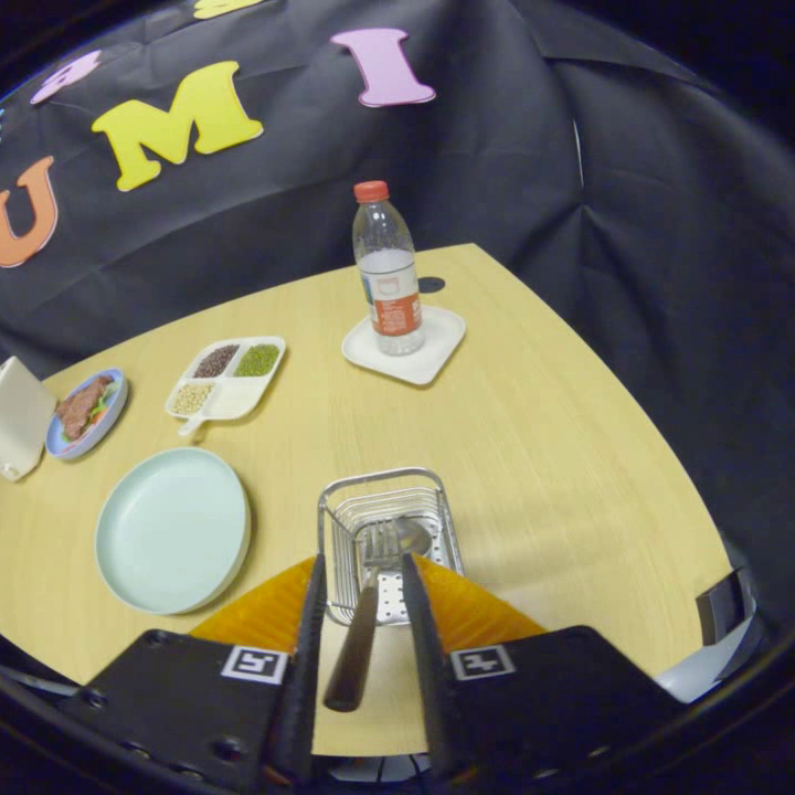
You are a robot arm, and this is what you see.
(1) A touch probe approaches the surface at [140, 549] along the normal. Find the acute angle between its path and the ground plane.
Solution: 85 deg.
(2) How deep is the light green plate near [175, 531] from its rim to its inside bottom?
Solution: 2 cm.
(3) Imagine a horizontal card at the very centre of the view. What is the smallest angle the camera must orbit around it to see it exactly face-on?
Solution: 42 deg.
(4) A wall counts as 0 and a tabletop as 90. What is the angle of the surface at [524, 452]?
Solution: 90 deg.
